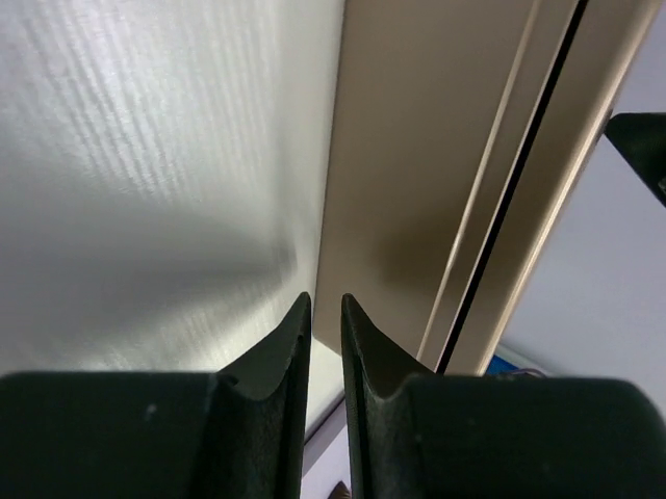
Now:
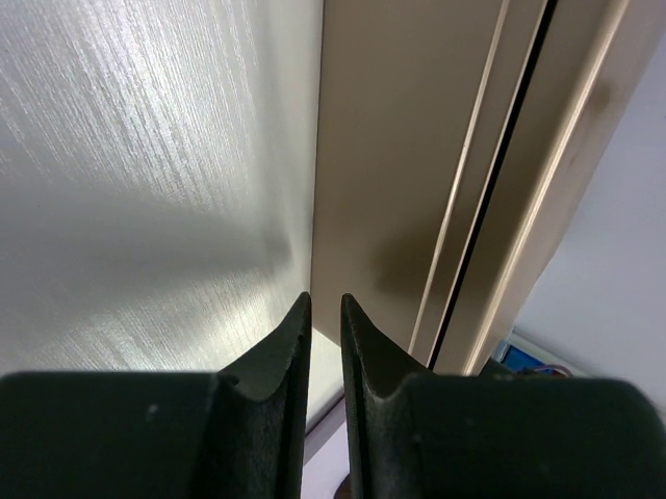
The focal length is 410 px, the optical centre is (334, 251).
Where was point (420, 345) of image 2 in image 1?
[431, 346]
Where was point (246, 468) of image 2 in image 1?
on the gripper
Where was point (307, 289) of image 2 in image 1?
[310, 292]
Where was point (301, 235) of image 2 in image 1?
[305, 239]
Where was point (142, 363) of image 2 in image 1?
hidden
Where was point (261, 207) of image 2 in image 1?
[267, 212]
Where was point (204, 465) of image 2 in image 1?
on the gripper
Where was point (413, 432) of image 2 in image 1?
on the gripper
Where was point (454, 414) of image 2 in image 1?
on the gripper
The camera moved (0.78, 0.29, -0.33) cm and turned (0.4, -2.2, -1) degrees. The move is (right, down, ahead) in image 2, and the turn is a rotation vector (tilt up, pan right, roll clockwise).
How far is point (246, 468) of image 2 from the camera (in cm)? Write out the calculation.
In image 1: it moves with the camera, so can't triangulate
Estimated depth: about 4.5 cm
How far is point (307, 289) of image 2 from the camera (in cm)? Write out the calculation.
In image 1: (310, 292)
Lens distortion: small
With the camera's turn undone = (310, 292) rotated by (-0.4, 2.2, 1) degrees = (325, 295)
Parallax in x = 325 - 307 = 18 px
Pixels from centre = 325 - 334 = -9 px
Depth = (focal length * move right - pixels from centre * move ahead) / parallax = (410 * 0.78 - (-9) * (-0.33)) / 18 = (319.8 - 2.97) / 18 = 316.83 / 18 = 17.6 cm
